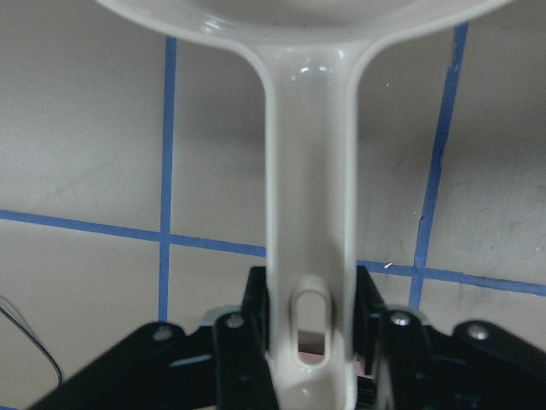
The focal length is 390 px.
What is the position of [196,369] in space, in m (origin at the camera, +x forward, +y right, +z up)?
(0.099, -0.020, -0.041)

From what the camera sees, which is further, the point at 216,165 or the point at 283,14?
the point at 216,165

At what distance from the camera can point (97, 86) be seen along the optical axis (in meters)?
0.384

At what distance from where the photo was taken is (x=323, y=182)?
5.95 inches

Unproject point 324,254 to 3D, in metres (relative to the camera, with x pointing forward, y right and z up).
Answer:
(0.152, 0.018, -0.020)

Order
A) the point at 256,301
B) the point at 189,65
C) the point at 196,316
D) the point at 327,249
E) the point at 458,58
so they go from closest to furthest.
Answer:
the point at 256,301
the point at 327,249
the point at 458,58
the point at 189,65
the point at 196,316

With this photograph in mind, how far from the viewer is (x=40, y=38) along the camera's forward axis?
376 millimetres

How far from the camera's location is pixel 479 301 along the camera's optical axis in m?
0.346

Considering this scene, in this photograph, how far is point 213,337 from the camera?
3.96 inches

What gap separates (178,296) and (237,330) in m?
0.306

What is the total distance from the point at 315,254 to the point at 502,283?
262 millimetres

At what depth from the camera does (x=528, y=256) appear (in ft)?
1.103

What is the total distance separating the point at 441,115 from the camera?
33.2 centimetres

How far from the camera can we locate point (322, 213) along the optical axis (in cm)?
15.2

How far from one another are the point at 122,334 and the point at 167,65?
0.890 feet

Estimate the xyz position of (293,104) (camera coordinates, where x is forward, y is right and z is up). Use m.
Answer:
(0.150, 0.007, 0.038)

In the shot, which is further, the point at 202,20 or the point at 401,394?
the point at 202,20

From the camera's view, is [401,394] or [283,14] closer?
[401,394]

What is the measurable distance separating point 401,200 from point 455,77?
4.37 inches

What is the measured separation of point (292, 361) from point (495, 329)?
3.02 inches

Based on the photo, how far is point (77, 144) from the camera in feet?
1.289

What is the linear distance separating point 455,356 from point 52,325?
43.5 cm

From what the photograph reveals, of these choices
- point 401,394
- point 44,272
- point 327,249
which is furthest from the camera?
point 44,272
